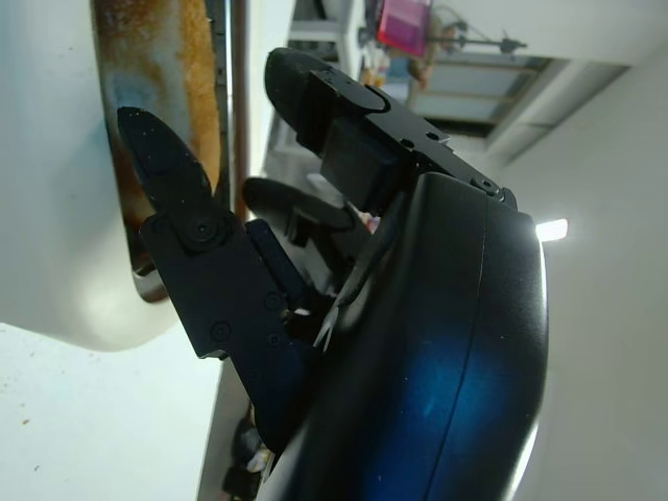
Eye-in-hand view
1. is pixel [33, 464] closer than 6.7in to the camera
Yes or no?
no
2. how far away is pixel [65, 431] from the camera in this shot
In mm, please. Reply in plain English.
The depth of pixel [65, 431] is 275mm.
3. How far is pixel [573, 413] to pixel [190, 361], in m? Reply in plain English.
Straight-line distance, pixel [573, 413] to pixel [190, 361]: 3.543m.
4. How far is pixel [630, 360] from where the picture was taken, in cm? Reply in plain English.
From the lens, pixel [630, 360] is about 239.3cm away.
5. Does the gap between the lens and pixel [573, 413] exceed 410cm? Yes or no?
no
